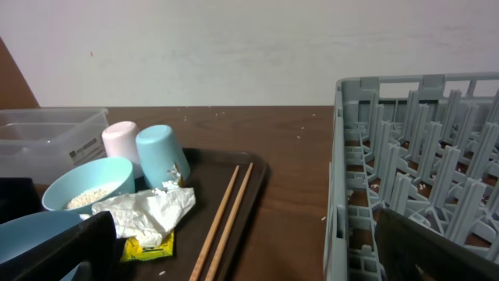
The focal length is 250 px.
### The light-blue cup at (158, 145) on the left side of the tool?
Yes.

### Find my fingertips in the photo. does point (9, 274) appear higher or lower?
Lower.

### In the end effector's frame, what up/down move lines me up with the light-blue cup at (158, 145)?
Down by 9.4 cm.

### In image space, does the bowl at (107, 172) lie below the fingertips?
No.

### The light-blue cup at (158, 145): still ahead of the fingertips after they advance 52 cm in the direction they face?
No.

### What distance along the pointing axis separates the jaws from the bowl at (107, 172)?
27.9 cm.

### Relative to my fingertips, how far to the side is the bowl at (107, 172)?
Left by 23.0 cm.

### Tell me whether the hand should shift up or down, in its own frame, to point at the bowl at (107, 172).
Down.

